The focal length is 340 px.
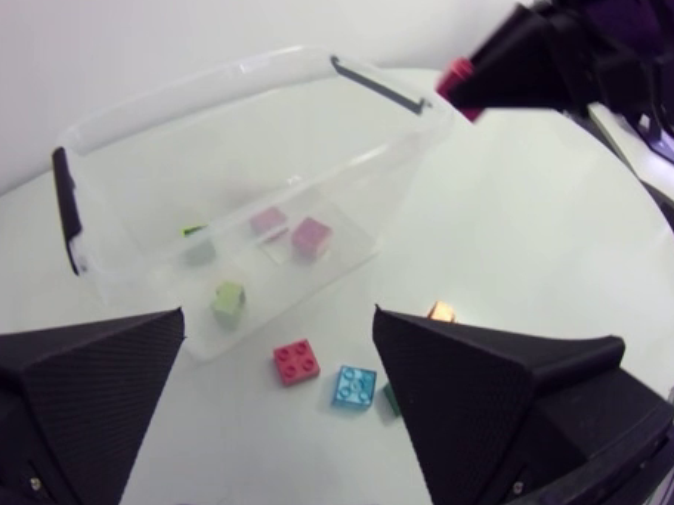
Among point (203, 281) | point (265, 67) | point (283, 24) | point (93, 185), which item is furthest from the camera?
point (283, 24)

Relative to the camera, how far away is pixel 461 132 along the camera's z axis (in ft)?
1.853

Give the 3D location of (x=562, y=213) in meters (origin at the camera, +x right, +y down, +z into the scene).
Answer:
(0.376, -0.055, 0.460)

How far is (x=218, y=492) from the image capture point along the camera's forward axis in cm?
20.8

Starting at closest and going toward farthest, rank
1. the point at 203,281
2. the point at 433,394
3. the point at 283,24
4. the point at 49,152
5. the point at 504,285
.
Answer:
the point at 433,394, the point at 203,281, the point at 504,285, the point at 49,152, the point at 283,24

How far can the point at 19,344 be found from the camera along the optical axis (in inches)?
1.53

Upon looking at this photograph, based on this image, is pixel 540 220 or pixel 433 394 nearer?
pixel 433 394

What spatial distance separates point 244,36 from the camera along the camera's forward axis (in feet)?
1.605

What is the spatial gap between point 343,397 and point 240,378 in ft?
0.302

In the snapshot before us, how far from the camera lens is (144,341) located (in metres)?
0.074

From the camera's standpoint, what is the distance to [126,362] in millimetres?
64

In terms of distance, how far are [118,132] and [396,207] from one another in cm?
26.4

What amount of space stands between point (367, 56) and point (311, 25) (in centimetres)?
18.4

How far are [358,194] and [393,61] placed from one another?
2.257 feet

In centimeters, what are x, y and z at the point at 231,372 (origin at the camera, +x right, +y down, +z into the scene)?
(-9.0, 10.9, 27.5)

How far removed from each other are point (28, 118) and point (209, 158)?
378 millimetres

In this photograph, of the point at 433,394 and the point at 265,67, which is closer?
the point at 433,394

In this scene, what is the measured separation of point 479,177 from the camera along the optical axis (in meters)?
0.482

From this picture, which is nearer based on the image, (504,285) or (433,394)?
(433,394)

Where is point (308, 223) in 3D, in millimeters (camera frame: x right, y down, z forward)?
(-19, -19, 216)

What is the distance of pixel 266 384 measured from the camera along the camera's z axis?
10.77 inches

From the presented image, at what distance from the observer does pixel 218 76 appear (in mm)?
261

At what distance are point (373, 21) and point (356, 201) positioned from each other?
610mm
